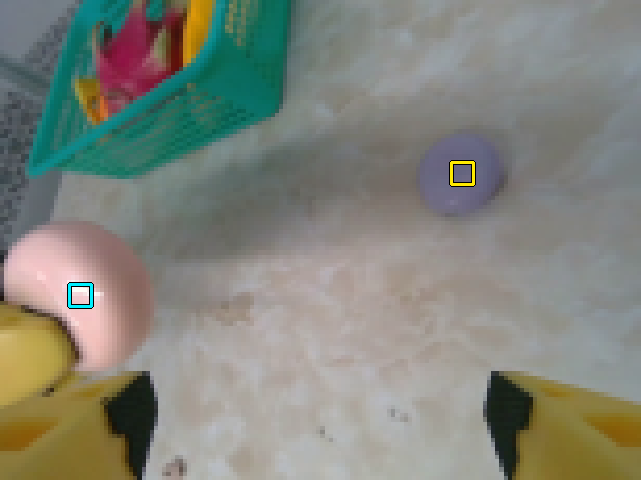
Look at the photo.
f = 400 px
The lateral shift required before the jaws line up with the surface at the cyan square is 7 cm to the left.
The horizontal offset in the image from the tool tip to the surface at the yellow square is 8 cm to the right.
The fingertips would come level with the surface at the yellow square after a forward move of 15 cm.
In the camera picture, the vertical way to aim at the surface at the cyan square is up.
